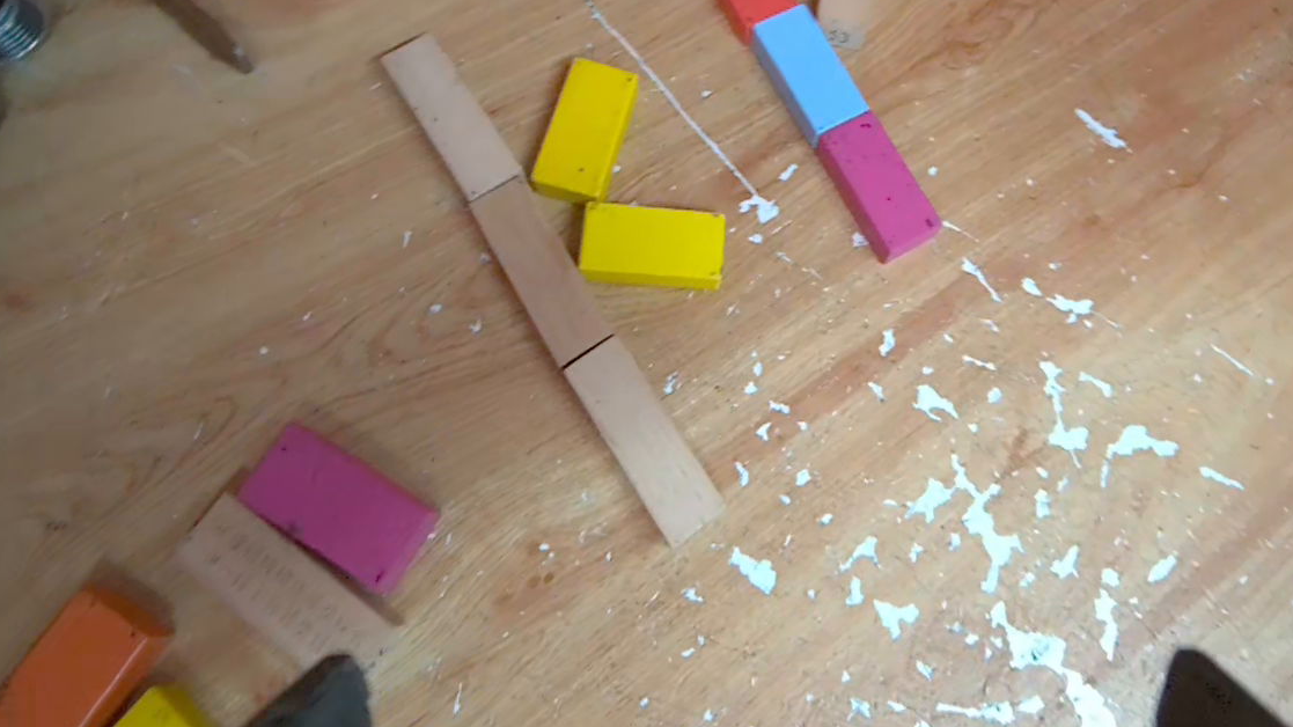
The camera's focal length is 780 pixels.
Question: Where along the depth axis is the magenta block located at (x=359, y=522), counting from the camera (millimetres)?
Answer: Close to 271 millimetres.

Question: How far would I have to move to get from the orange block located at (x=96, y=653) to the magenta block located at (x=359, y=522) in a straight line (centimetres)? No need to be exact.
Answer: Approximately 8 centimetres.

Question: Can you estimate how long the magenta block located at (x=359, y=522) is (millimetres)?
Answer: I'd say 63 millimetres.

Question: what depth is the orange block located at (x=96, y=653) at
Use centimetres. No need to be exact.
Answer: Approximately 25 centimetres.

